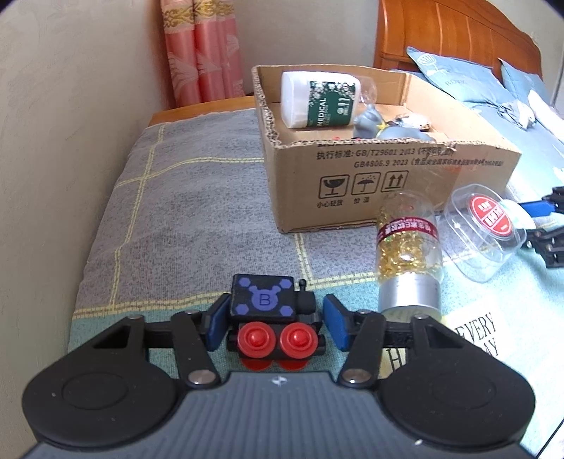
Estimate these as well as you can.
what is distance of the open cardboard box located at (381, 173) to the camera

Somewhere near 16.7 centimetres.

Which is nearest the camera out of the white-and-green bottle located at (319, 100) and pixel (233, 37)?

The white-and-green bottle located at (319, 100), it seems.

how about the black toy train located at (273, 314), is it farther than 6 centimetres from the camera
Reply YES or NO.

YES

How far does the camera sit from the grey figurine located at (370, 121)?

21.2 centimetres, roughly.

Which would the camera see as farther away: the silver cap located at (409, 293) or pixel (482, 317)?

Looks like pixel (482, 317).

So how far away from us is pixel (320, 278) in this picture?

The camera is 17.8 centimetres from pixel (320, 278).

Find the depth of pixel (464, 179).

Close to 18.1 centimetres.

